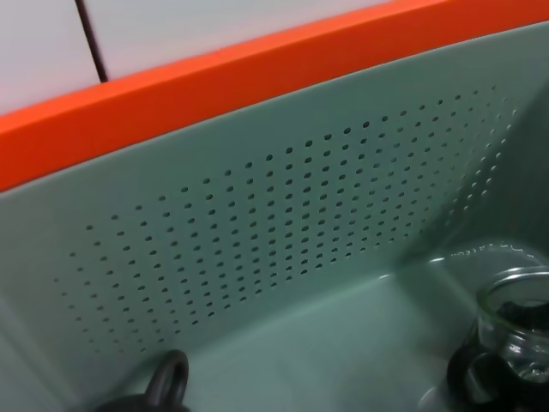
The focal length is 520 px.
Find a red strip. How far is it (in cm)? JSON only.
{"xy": [266, 76], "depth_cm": 20.8}
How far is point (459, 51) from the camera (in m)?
0.233
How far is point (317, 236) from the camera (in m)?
0.295
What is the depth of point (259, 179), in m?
0.241
